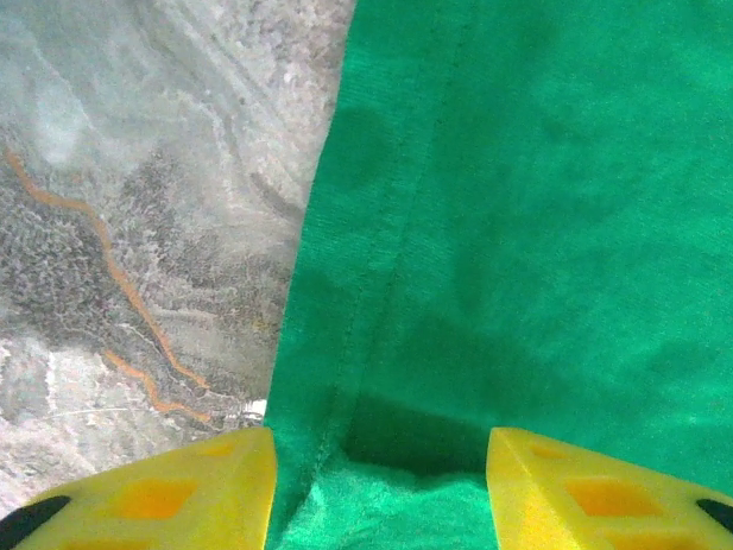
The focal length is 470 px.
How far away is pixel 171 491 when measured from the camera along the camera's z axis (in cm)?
7.2

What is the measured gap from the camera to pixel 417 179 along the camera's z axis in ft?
0.288

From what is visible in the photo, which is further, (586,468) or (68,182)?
(68,182)

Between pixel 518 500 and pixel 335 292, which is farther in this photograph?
pixel 335 292

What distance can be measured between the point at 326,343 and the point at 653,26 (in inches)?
3.26

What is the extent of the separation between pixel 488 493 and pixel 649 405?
0.039 metres

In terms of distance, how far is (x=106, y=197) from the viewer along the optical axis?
0.314 ft

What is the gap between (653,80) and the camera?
80 mm

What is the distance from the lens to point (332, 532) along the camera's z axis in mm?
106

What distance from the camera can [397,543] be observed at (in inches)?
4.26

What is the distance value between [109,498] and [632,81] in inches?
4.18

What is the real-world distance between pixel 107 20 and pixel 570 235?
9.6 centimetres

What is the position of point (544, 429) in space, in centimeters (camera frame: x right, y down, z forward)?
(3.9, 3.3, 10.0)

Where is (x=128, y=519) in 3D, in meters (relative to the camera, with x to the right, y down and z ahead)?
(-0.031, 0.032, 0.061)

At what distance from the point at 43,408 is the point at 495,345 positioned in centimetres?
10.6

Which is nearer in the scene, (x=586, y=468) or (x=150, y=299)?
(x=586, y=468)

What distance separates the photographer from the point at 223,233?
0.096 meters

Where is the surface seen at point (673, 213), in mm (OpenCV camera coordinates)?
(58, -12, 86)

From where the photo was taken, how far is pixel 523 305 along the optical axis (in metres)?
0.092

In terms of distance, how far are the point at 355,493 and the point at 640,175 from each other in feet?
0.284

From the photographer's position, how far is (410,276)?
9.2 cm
